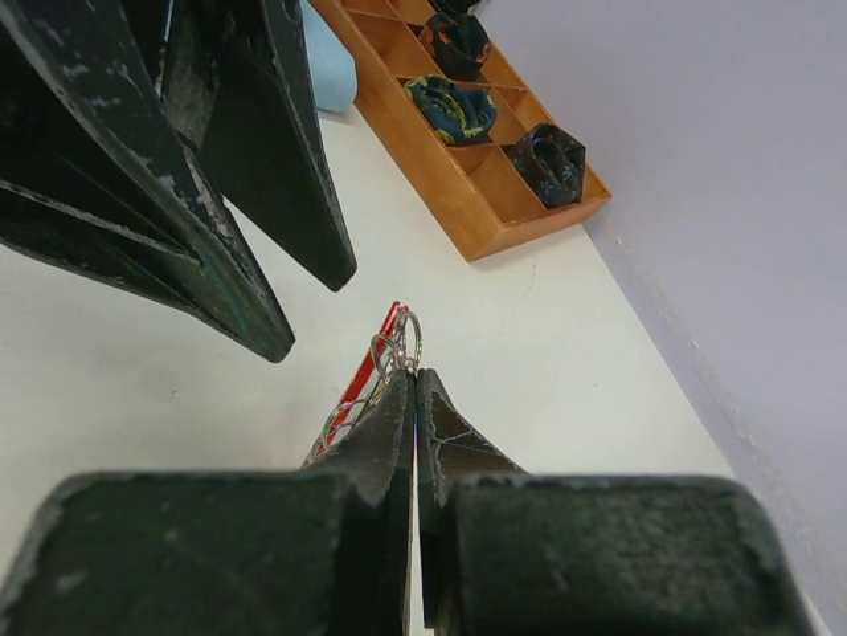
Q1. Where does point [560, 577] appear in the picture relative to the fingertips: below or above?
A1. below

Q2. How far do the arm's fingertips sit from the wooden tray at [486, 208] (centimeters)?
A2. about 30.0cm

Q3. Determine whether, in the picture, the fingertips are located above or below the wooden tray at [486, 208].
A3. below

